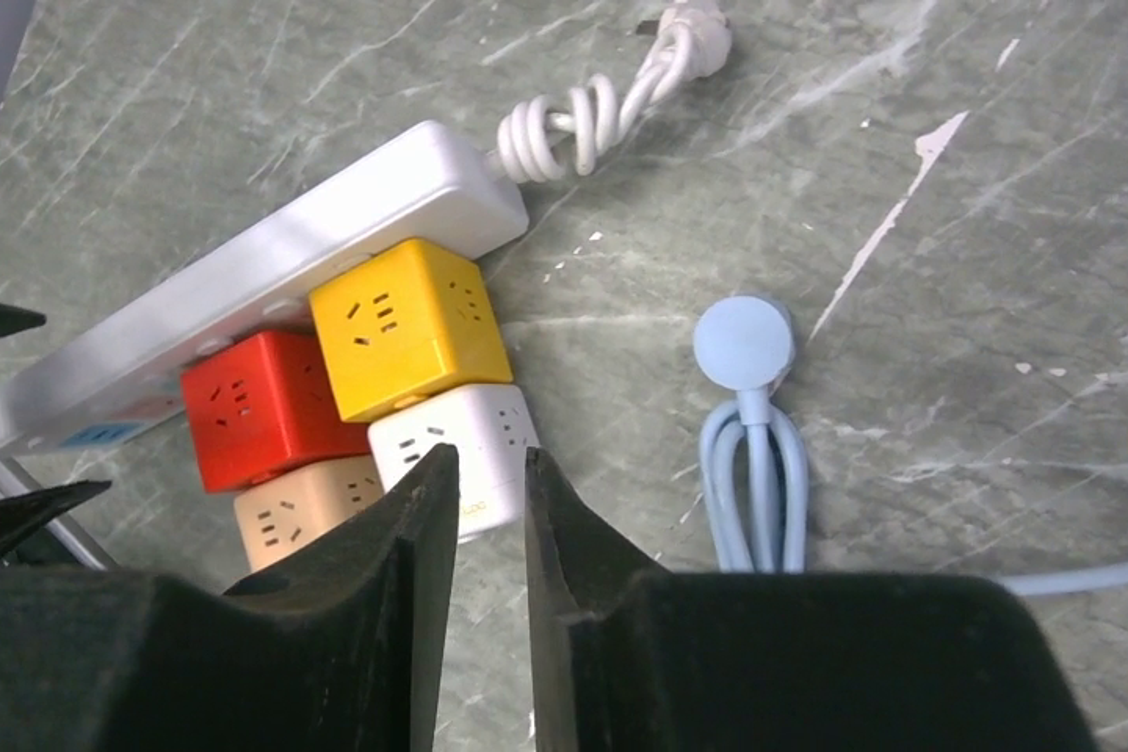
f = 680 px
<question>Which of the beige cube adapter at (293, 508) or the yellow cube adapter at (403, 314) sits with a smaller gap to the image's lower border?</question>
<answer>The beige cube adapter</answer>
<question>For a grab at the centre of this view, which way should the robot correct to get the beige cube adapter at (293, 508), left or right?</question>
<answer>Left</answer>
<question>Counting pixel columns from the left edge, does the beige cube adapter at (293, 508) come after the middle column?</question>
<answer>No</answer>
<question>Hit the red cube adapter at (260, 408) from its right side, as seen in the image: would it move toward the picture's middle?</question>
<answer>No</answer>
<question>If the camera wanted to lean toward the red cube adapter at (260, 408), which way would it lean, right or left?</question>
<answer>Left</answer>
